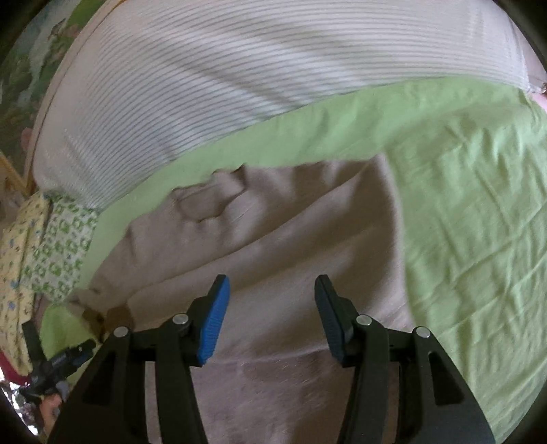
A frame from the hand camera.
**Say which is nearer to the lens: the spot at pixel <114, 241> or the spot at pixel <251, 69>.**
spot at pixel <251, 69>

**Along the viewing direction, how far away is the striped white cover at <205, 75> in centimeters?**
21.0

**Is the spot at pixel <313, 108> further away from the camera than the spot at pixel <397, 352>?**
yes

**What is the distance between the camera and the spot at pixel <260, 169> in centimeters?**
26.0

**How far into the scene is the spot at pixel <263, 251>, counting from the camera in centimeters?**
20.1

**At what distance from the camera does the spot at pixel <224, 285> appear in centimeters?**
10.6

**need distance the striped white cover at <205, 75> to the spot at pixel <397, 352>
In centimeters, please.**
31.6

